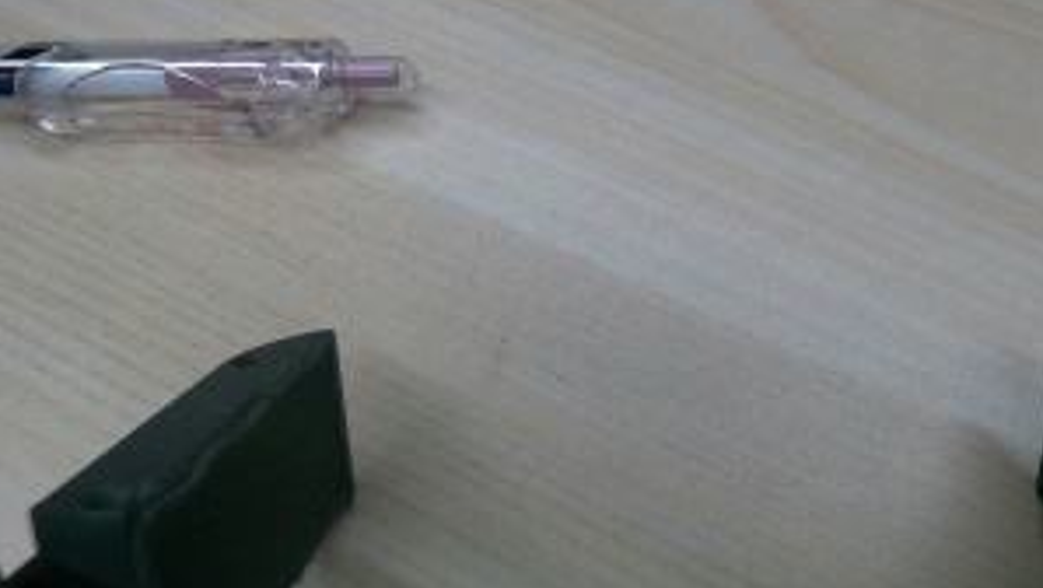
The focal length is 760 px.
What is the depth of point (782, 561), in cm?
9.4
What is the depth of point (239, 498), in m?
0.064
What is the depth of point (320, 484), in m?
0.078
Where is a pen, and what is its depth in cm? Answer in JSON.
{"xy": [257, 92], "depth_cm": 11.8}
